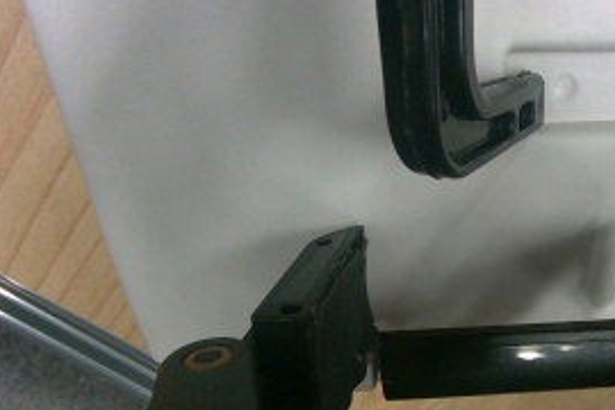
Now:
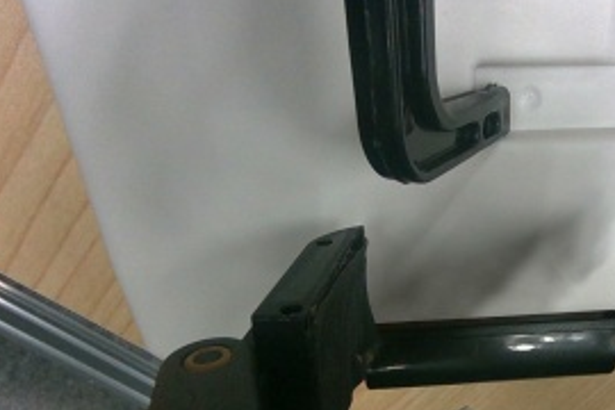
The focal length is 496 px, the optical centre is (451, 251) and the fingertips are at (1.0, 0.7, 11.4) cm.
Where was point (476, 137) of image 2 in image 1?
[512, 128]
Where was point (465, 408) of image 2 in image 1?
out of view
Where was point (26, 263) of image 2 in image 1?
[27, 263]
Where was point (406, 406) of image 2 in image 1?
out of view
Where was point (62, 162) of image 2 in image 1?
[63, 158]
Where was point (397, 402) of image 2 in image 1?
out of view
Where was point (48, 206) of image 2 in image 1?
[50, 203]
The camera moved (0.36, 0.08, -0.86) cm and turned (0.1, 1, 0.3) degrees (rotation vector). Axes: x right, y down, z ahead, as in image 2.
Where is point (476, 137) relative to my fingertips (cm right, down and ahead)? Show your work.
Same point in image 1: (512, 128)
Lens distortion: small
With the camera's turn undone = (512, 128) rotated by (-0.1, -1, -0.3) degrees = (503, 129)
Disparity in x = 503 - 476 = 27 px
Pixels from centre = 503 - 451 = 52 px
Depth = (focal length * move right - pixels from centre * move ahead) / disparity = (496 * 0.36 - 52 * (-0.86)) / 27 = (178.56 - (-44.72)) / 27 = 223.28 / 27 = 8.3 cm
Right of the camera = (x - centre x) * depth / focal length = (476 - 451) * 8.3 / 496 = 0.4 cm
Down from the camera = (y - centre y) * depth / focal length = (137 - 251) * 8.3 / 496 = -1.9 cm
Offset = (right, down, depth) - fingertips = (0.4, -1.9, 8.3) - (1.0, 0.7, 11.4) = (-0.6, -2.6, -3.1) cm
Between the fingers? no
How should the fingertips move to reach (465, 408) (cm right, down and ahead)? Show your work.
Same point in image 1: out of view, so can't triangulate
Depth ≈ 16.8 cm
Right of the camera = (x - centre x) * depth / focal length = (465 - 451) * 16.8 / 496 = 0.5 cm
Down from the camera = (y - centre y) * depth / focal length = (408 - 251) * 16.8 / 496 = 5.3 cm
Offset = (right, down, depth) - fingertips = (0.5, 5.3, 16.8) - (1.0, 0.7, 11.4) = (-0.5, 4.6, 5.4) cm
Between the fingers? no
